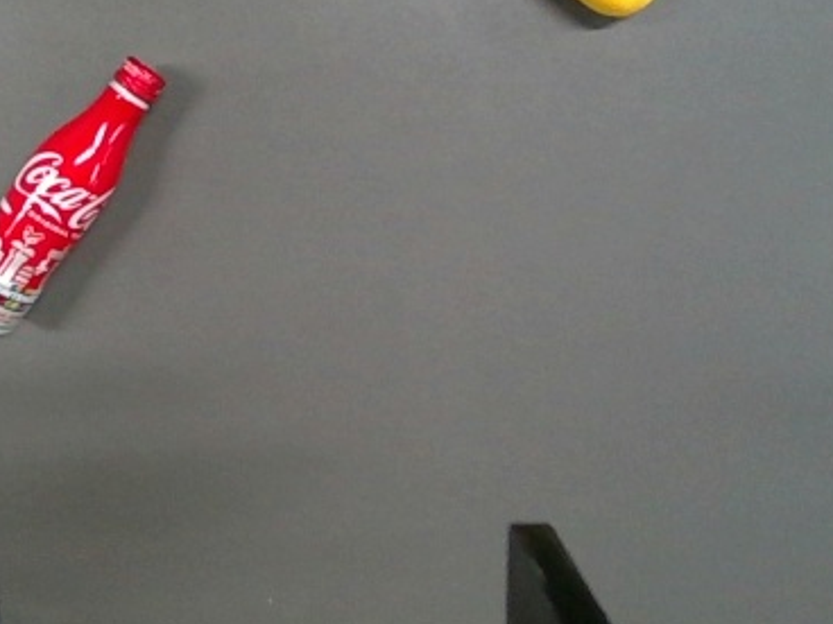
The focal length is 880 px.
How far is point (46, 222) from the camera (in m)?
0.524
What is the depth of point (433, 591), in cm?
60.6
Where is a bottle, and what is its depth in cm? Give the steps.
Pixel: (50, 200)
Edge pixels: (21, 168), (94, 222)
Size in pixels = sqrt((94 - 21)^2 + (222 - 168)^2) = 91 px
Actual size ≈ 5.4 cm
Distance from the camera = focal length * actual size / size in pixels = 880 * 5.4 / 91 = 52.2 cm
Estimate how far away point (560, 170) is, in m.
0.560
